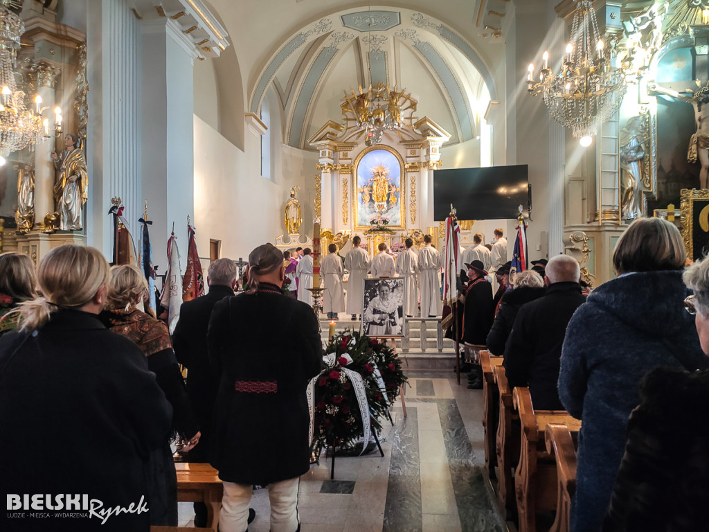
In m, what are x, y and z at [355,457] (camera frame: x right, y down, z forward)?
(0.01, 1.73, 4.59)

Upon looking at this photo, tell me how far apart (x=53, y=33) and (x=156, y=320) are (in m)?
6.51

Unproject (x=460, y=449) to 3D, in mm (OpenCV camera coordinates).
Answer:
(986, 1717, 4750)

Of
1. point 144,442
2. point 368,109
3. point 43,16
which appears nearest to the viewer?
point 144,442

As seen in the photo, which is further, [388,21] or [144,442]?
[388,21]

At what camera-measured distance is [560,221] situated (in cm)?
830

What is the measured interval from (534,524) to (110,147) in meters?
7.01

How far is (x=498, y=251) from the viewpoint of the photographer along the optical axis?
11.1m

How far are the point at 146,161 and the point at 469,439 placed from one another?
20.5 feet

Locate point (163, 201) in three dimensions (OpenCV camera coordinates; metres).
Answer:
(-2.95, -0.99, 7.88)

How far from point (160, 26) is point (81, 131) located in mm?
2190

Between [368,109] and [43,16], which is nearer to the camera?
[43,16]

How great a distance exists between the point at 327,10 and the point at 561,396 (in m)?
13.6

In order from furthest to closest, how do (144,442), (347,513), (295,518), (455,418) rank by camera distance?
(455,418)
(347,513)
(295,518)
(144,442)

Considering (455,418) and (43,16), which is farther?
(43,16)

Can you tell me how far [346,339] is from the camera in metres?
4.59

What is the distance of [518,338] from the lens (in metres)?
3.11

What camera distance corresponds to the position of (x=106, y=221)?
7.06m

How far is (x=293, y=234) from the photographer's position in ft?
54.3

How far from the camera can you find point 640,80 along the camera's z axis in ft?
22.9

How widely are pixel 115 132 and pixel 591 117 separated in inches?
259

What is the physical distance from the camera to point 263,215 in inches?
603

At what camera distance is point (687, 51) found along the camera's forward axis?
25.1 feet
